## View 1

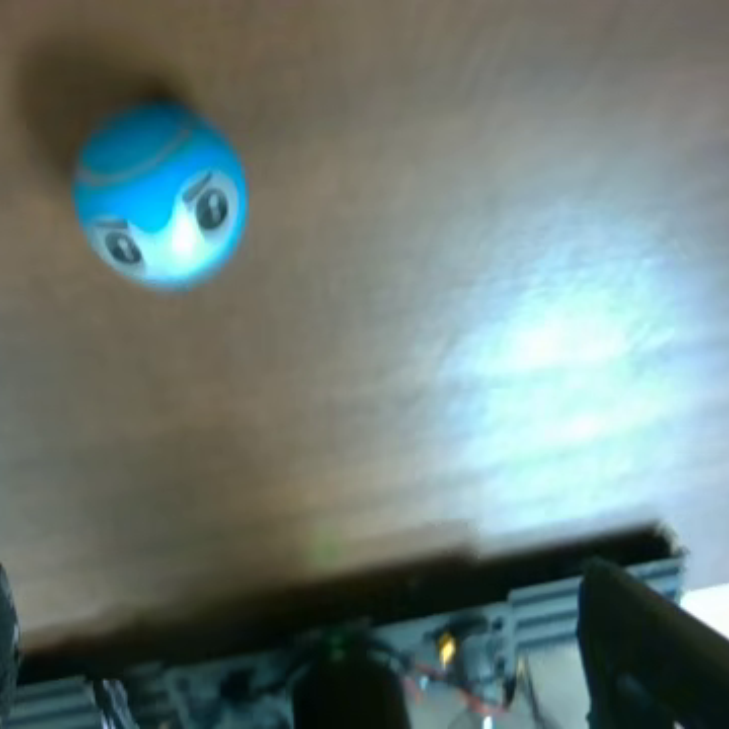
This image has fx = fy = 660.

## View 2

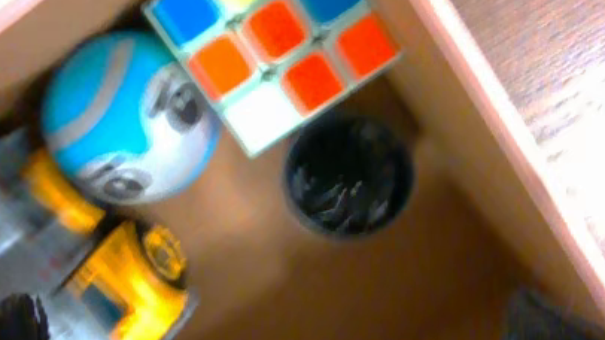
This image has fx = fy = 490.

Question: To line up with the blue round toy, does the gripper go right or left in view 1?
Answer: left

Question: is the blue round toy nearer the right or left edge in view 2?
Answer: left

